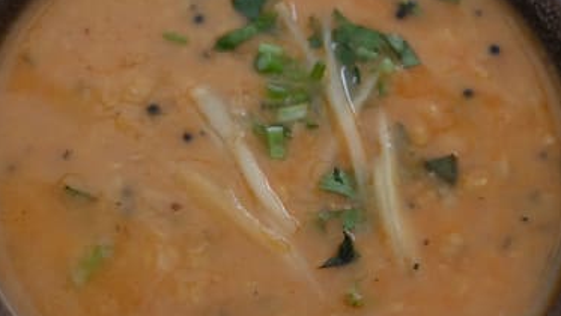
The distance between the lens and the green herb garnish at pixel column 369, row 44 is 265 mm.
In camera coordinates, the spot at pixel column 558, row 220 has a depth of 249 mm.
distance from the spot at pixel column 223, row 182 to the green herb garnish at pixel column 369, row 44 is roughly 37 mm
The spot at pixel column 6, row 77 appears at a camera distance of 262 mm.
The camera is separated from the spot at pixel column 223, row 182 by 248 mm.
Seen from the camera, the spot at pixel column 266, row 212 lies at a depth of 244 mm.
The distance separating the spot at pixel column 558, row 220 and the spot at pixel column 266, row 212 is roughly 46 mm.
